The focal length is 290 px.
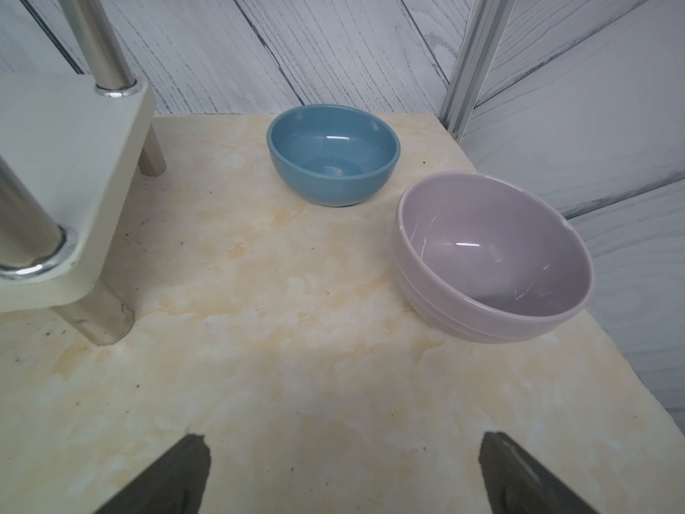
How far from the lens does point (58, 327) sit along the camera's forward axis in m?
0.17

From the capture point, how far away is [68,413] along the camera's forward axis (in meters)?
0.15

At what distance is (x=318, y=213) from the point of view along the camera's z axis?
0.835 feet

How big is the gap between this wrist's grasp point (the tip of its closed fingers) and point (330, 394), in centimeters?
7.4

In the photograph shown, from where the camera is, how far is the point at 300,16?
0.33m

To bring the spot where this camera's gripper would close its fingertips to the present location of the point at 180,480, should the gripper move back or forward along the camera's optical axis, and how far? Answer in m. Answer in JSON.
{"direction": "back", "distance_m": 0.018}

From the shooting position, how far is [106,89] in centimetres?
21.5

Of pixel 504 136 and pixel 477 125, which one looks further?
pixel 477 125

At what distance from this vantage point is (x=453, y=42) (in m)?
0.38

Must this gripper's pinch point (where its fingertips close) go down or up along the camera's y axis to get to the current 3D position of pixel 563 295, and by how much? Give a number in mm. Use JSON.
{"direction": "up", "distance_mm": 35}

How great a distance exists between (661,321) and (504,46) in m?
0.31

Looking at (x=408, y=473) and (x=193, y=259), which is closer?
(x=408, y=473)

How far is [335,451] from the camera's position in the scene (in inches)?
5.74

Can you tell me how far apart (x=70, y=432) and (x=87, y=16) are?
228 millimetres

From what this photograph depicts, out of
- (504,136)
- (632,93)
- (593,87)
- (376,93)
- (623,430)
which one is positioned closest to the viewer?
(623,430)

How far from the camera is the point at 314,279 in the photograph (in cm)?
21.1

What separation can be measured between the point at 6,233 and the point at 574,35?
441 mm

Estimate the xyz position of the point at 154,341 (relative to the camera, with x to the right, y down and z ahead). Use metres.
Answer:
(-0.114, 0.048, 0.173)

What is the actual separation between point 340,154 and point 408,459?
247 mm

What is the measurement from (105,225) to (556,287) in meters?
0.25

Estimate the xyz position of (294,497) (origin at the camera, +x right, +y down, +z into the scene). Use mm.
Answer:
(-23, 108, 133)

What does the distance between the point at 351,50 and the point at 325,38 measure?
0.03 metres

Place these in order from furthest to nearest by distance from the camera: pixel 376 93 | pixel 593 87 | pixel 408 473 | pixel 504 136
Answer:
1. pixel 376 93
2. pixel 504 136
3. pixel 593 87
4. pixel 408 473

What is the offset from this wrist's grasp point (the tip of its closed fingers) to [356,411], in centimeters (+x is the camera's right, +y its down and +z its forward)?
(0.6, 2.6, 6.6)

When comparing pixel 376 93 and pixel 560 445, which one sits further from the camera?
pixel 376 93

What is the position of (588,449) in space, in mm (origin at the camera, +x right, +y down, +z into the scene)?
(141, 102, 157)

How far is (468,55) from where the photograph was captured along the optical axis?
382mm
